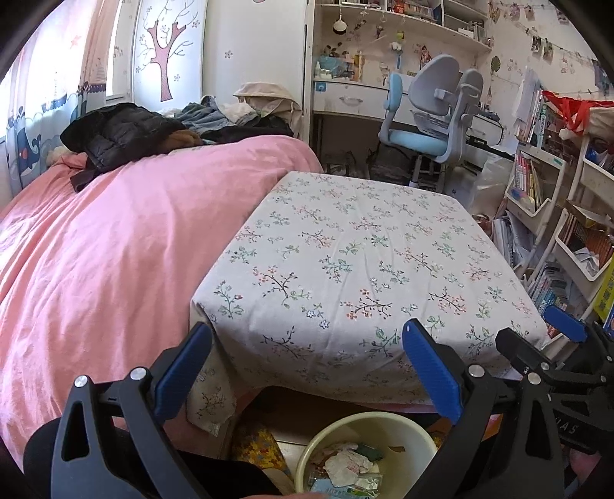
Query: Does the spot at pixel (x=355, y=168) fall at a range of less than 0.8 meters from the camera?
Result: No.
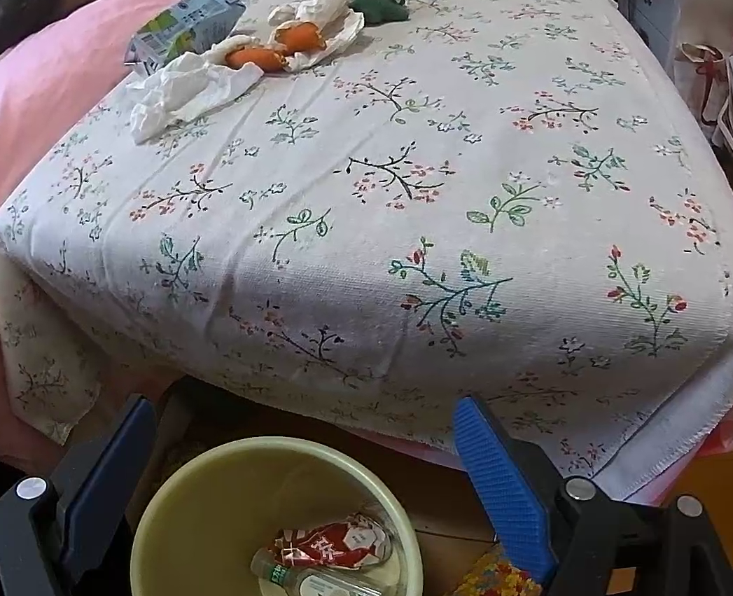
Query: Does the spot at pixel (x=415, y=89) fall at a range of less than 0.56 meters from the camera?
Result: Yes.
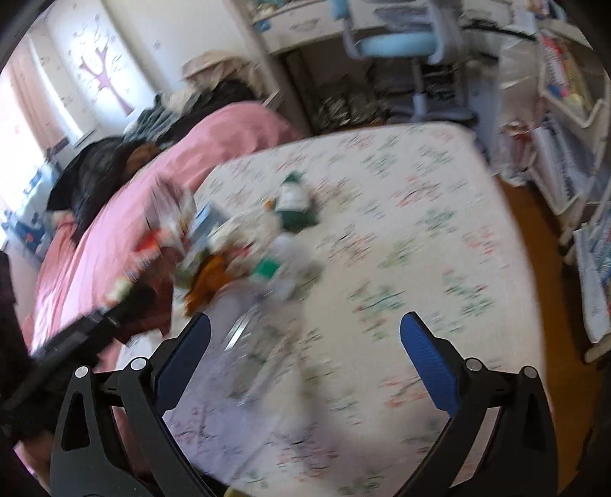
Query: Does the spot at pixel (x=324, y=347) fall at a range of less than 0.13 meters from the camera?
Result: No.
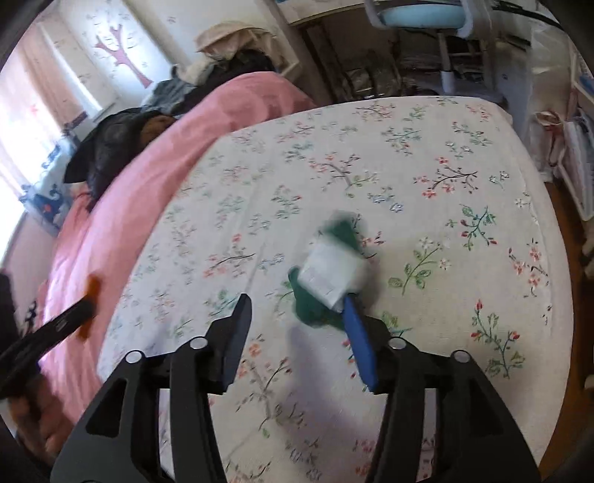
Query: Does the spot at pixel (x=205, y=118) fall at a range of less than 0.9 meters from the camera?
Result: Yes.
